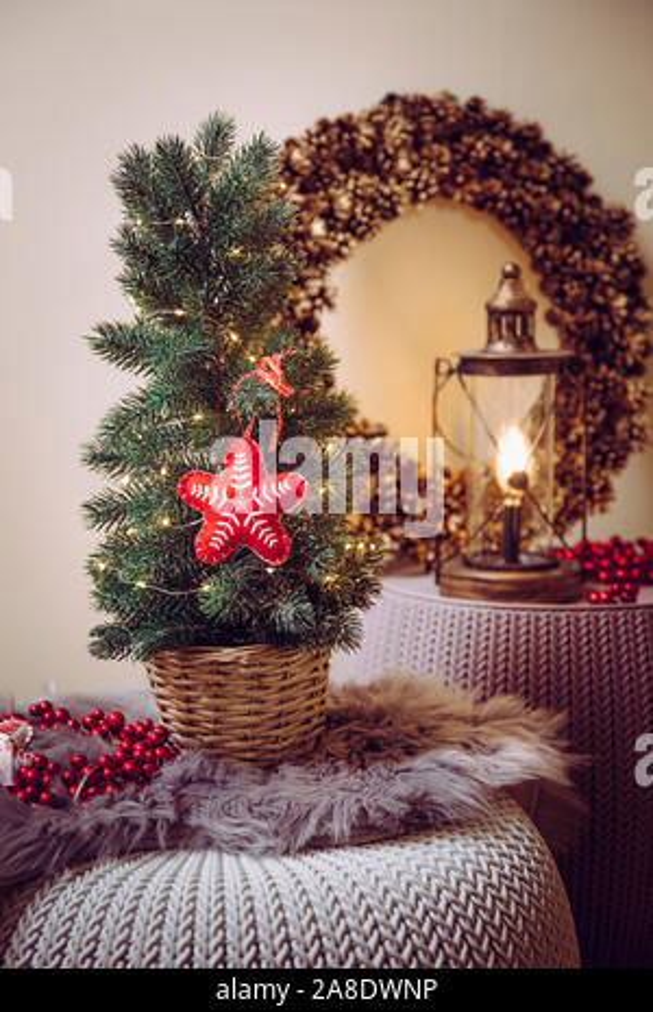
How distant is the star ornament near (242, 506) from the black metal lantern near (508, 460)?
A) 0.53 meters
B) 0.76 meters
A
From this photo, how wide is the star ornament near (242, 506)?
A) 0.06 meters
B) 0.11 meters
B
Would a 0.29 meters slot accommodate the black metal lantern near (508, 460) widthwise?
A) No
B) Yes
B
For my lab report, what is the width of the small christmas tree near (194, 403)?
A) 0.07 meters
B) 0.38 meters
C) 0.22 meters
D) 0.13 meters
C
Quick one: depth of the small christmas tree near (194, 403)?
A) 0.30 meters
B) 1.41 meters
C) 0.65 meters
B
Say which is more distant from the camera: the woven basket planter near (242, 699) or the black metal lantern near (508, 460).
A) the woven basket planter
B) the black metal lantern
B
